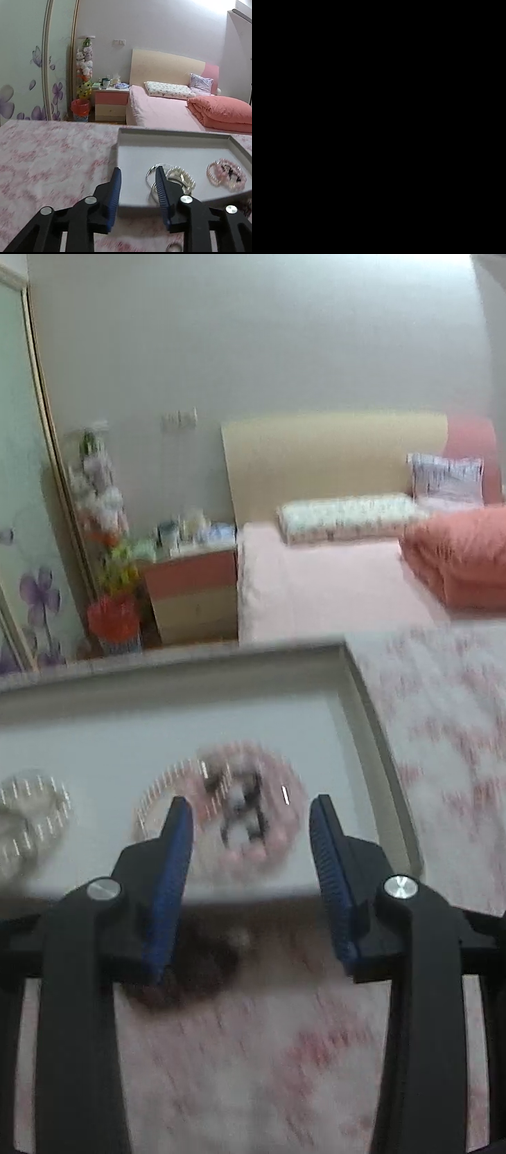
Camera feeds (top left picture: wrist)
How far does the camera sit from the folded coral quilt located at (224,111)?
Close to 1114 millimeters.
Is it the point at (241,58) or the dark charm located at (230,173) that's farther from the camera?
The point at (241,58) lies farther out.
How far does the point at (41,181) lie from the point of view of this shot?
Approximately 224 millimeters.
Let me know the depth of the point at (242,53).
Depth: 1979 millimeters.
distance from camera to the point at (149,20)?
Approximately 1812 millimeters.
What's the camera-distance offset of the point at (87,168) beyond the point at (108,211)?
by 201 millimeters
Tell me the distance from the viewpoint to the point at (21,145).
It's about 305 millimeters away.
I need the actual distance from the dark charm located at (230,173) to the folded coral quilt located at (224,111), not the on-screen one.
Estimated: 1090 millimeters.
